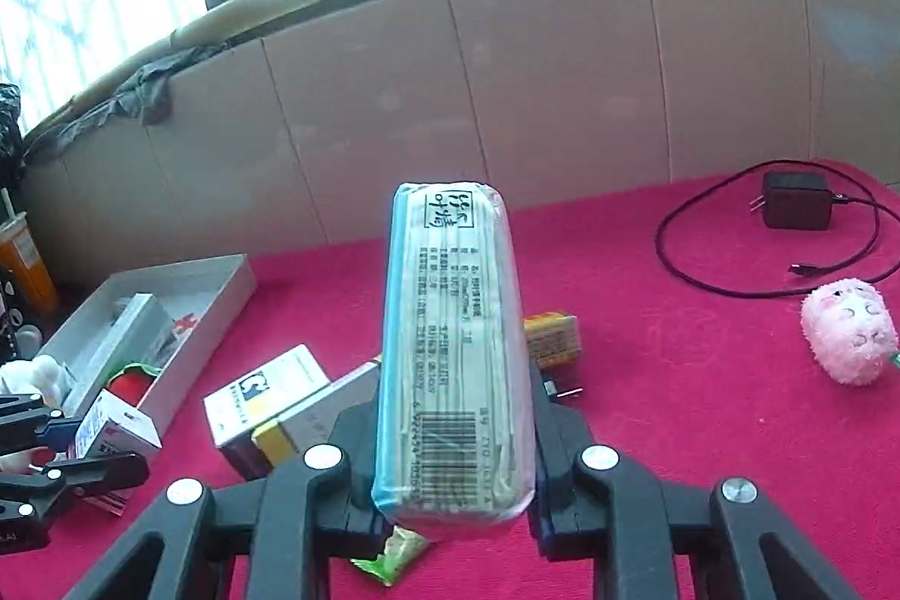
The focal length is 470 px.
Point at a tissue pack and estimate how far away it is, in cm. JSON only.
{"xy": [448, 356], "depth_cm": 8.3}
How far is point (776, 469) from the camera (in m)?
0.18
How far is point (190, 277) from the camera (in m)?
0.49
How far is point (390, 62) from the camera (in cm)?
43.5
